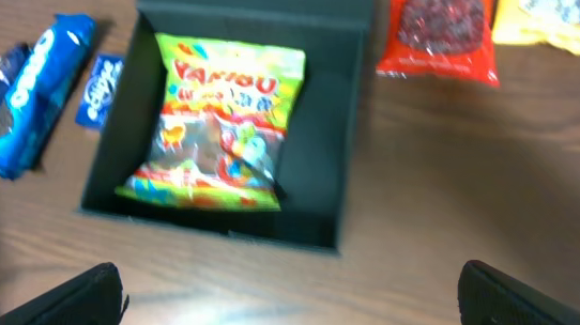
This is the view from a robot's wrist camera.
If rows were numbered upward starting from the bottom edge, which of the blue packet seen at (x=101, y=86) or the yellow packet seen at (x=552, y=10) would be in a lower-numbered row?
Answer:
the blue packet
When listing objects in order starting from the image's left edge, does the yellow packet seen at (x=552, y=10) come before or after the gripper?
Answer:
after
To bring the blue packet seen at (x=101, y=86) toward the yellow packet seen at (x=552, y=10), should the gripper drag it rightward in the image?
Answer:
yes
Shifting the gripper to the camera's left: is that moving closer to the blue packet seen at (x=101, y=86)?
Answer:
yes
